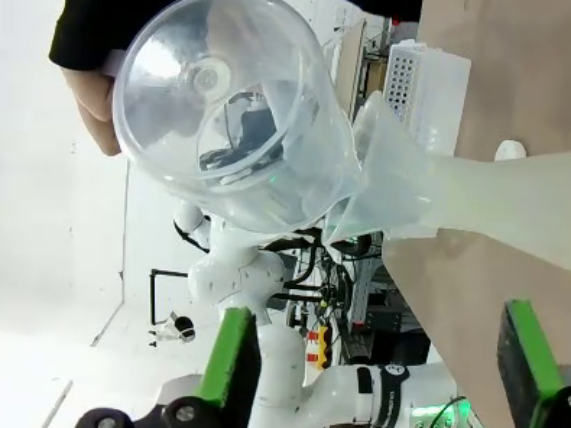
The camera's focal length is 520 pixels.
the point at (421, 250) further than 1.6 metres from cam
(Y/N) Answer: N
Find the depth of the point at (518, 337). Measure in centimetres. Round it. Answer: Approx. 11 centimetres
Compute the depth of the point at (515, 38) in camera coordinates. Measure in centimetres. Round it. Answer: Approx. 54 centimetres
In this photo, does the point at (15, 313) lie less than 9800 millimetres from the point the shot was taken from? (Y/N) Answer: Y
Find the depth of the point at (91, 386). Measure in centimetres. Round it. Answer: Approx. 352 centimetres
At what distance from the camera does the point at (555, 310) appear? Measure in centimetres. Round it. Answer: Approx. 42 centimetres
